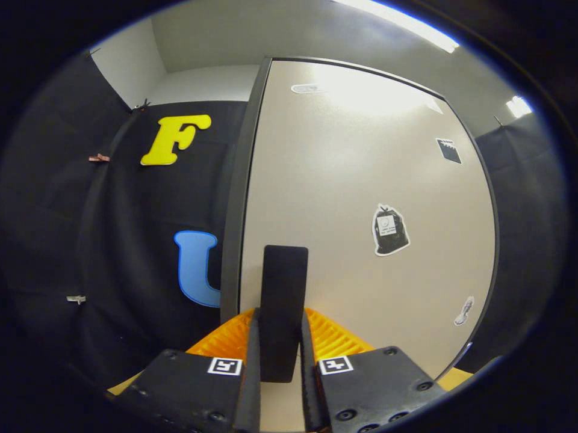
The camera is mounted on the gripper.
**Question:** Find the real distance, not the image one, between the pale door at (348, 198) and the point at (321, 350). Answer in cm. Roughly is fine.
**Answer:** 14 centimetres.

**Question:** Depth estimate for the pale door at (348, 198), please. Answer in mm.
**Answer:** 172 millimetres.

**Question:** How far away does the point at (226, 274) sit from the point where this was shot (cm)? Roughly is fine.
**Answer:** 15 centimetres.

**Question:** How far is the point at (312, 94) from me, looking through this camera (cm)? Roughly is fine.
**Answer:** 21 centimetres.

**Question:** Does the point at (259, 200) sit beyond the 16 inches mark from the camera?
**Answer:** No.

